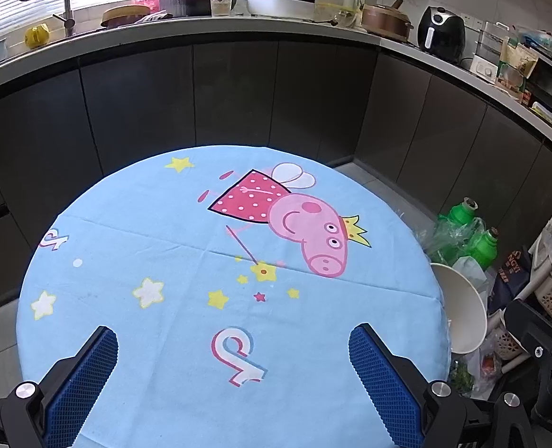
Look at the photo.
The camera is separated from the pink cartoon pig at pixel <290, 221> by 16.0 inches.
The estimated depth of the round counter at pixel <148, 358> from the camera is 9.4 inches.
Given the spot at pixel <211, 206> and the spot at pixel <437, 40>, the farther one from the lens is the spot at pixel <437, 40>.
The image puts the spot at pixel <302, 316> at a depth of 11.8 inches.
